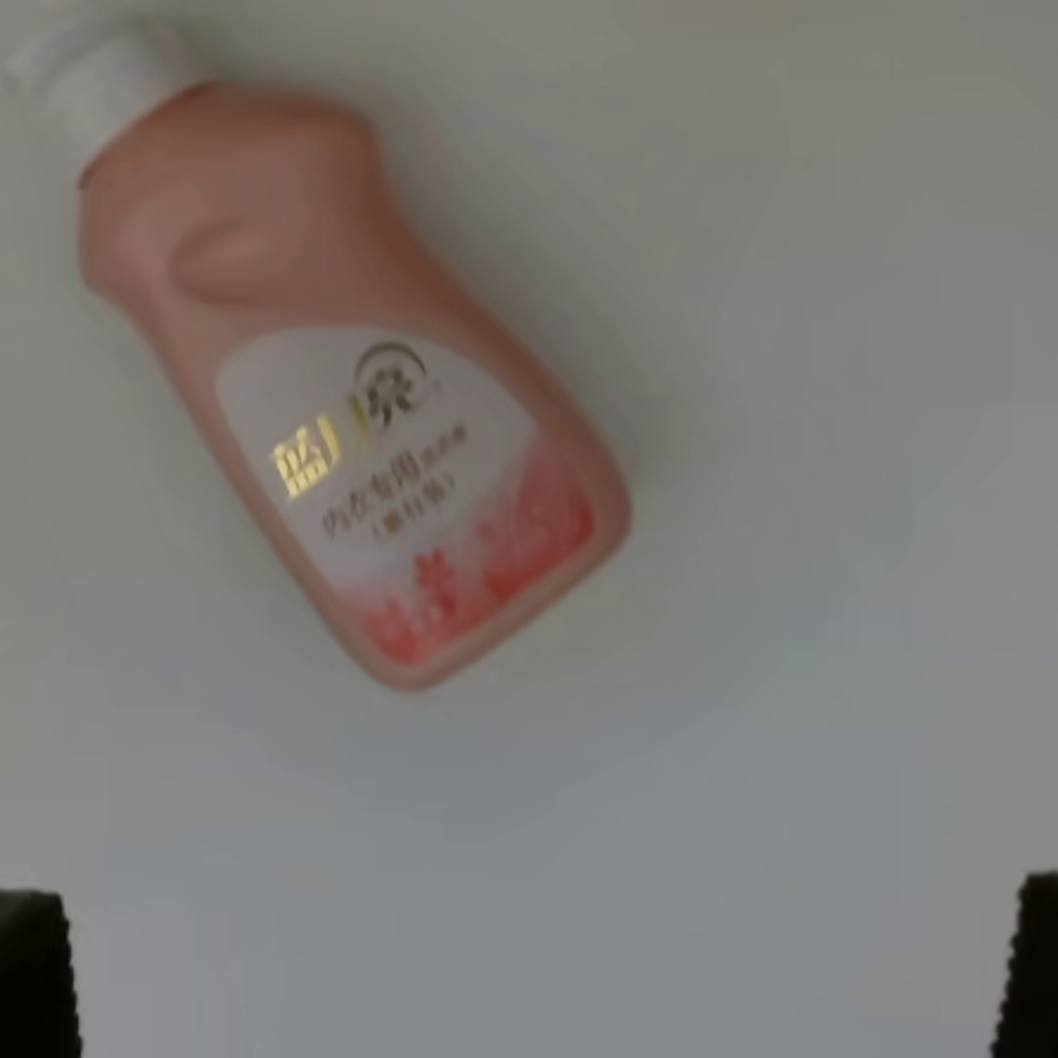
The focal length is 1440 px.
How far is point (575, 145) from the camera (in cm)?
26.8
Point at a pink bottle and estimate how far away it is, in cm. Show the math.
Pixel: (430, 485)
Edge pixels: (185, 399), (416, 237)
Size in pixels = √((416 − 185)² + (399 − 237)²) = 282 px
Actual size ≈ 5.0 cm
Depth = focal length × actual size / size in pixels = 1440 × 5.0 / 282 = 25.5 cm
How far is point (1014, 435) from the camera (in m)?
0.275
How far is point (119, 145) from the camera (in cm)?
25.4
